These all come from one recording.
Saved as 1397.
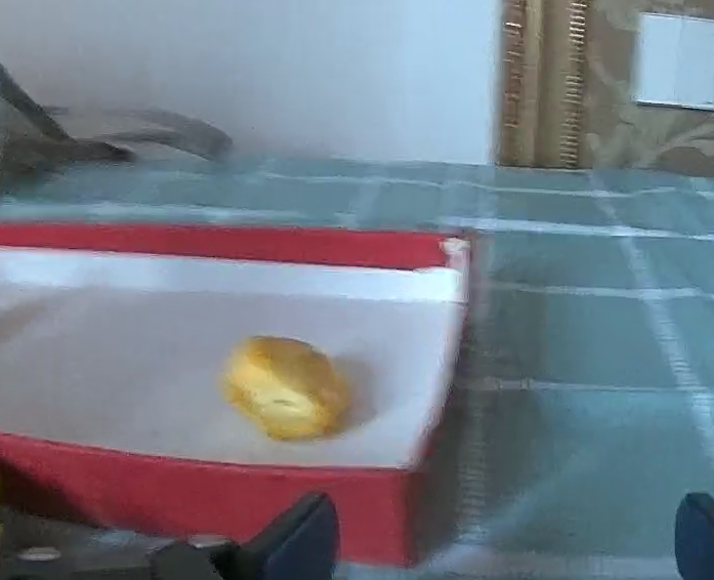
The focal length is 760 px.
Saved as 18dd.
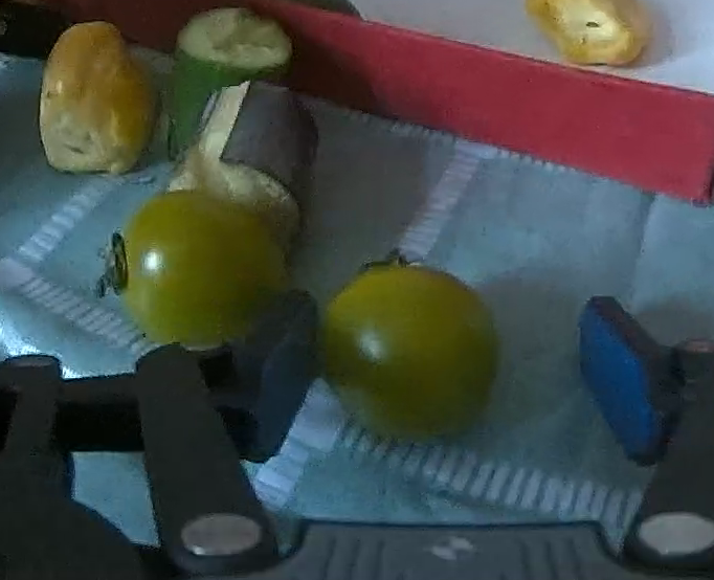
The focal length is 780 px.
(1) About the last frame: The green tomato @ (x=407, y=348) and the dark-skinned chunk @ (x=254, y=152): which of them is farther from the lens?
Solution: Between the green tomato @ (x=407, y=348) and the dark-skinned chunk @ (x=254, y=152), the object deeper in the scene is the dark-skinned chunk.
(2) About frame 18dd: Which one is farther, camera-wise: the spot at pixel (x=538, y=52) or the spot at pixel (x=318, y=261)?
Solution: Of the spot at pixel (x=538, y=52) and the spot at pixel (x=318, y=261), the one farther from the camera is the spot at pixel (x=538, y=52).
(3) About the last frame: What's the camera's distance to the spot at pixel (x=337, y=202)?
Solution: Along the camera's viewing axis, the spot at pixel (x=337, y=202) is 8.3 in out.
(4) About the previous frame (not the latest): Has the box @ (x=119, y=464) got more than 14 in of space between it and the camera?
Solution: no
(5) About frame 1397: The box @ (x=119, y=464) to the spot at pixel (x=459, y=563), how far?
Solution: The Euclidean distance from the box @ (x=119, y=464) to the spot at pixel (x=459, y=563) measures 4.0 in.
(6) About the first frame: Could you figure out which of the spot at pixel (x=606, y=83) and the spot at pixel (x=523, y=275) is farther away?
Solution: Measured from the camera, the farther of the spot at pixel (x=606, y=83) and the spot at pixel (x=523, y=275) is the spot at pixel (x=606, y=83).
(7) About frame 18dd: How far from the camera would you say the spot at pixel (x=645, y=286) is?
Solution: The camera sees the spot at pixel (x=645, y=286) at a depth of 7.2 in.
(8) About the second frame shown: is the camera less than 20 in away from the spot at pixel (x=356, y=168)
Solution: yes
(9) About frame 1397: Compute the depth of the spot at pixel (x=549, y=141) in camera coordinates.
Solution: The spot at pixel (x=549, y=141) has a depth from the camera of 27.9 in.
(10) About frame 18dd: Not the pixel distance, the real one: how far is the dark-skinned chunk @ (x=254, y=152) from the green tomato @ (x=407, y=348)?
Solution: Going straight from the dark-skinned chunk @ (x=254, y=152) to the green tomato @ (x=407, y=348) covers 2.5 in.
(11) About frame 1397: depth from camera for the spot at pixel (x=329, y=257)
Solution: The image puts the spot at pixel (x=329, y=257) at a depth of 14.9 in.
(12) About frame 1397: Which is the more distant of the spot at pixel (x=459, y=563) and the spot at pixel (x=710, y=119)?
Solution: Given the spot at pixel (x=459, y=563) and the spot at pixel (x=710, y=119), the farther one from the lens is the spot at pixel (x=710, y=119).
